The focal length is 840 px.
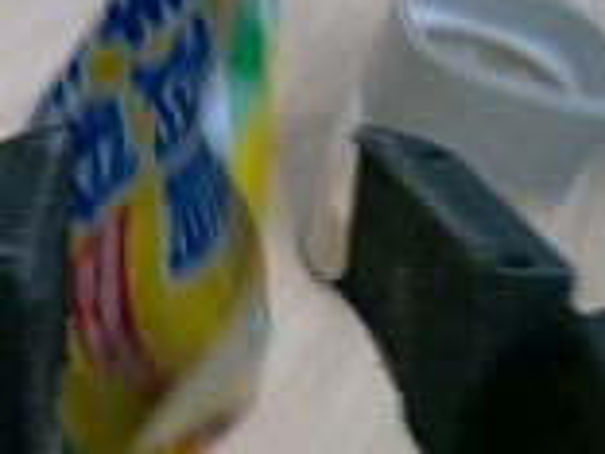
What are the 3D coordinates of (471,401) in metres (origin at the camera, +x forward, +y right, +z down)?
(0.080, 0.014, 0.015)

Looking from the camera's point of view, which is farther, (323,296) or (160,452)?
(323,296)

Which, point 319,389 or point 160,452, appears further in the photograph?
point 319,389

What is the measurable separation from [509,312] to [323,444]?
0.203m

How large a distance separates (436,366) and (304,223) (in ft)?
0.844

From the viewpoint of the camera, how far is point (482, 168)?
0.270 metres

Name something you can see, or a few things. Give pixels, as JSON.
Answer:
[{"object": "yellow pouch", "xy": [184, 161]}]

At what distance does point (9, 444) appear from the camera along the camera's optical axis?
0.074 meters

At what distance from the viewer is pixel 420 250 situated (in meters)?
0.087

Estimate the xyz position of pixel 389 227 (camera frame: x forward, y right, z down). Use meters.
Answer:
(0.094, 0.009, 0.000)

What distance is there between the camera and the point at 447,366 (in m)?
0.082

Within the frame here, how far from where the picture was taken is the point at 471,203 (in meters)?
0.086

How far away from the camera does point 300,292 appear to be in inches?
12.30

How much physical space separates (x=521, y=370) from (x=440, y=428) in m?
0.010

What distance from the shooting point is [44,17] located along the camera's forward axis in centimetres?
38.6

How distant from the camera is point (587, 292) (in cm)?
36.9
